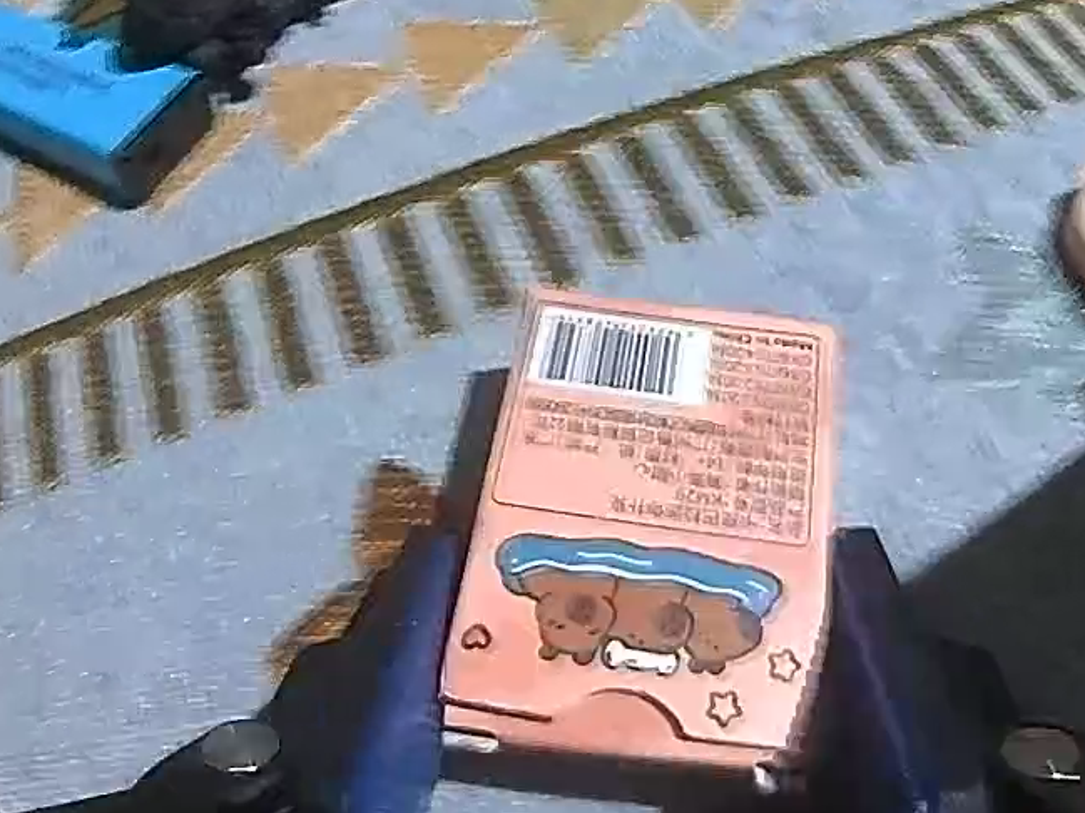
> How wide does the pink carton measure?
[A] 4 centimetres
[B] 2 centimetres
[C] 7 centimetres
A
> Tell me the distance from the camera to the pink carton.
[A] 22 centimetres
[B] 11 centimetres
B
